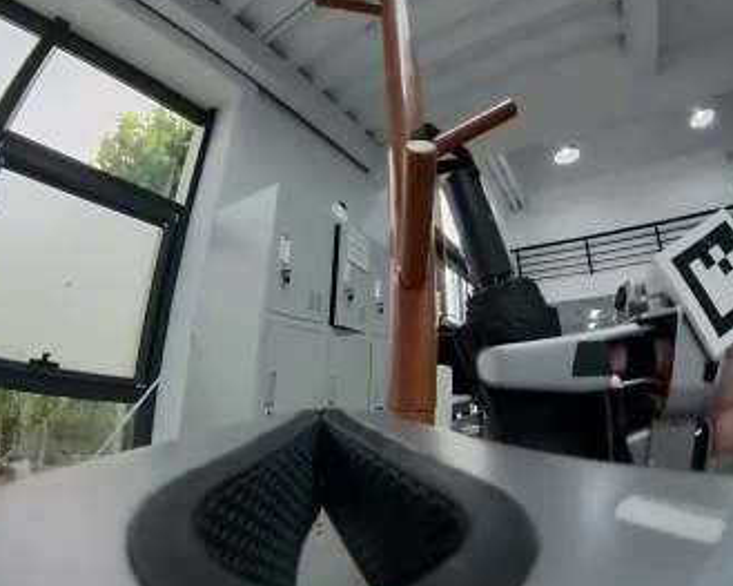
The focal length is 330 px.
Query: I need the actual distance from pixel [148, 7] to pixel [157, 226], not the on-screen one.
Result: 1.07 metres
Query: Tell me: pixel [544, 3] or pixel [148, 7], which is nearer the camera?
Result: pixel [148, 7]
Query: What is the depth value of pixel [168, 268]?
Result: 1.40 metres
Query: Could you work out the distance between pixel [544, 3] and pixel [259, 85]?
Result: 1.65 metres
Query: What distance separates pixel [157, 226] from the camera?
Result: 1.39 metres
